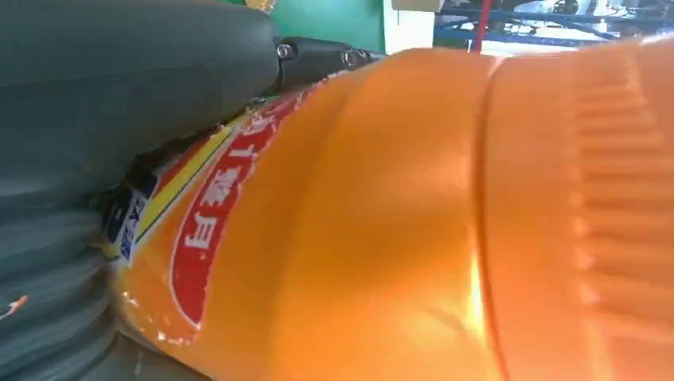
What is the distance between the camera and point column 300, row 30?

Point column 300, row 30 sits about 21.3 inches away.

